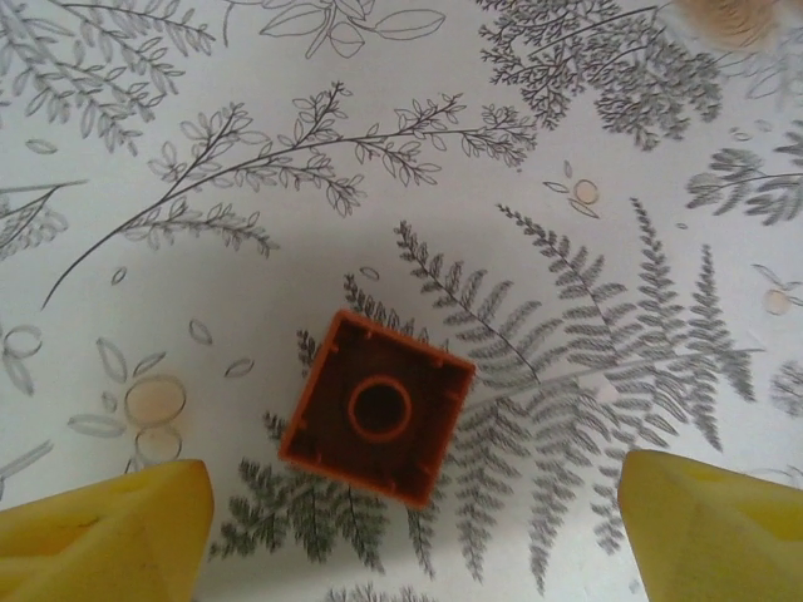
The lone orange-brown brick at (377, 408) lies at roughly 11cm from the camera.
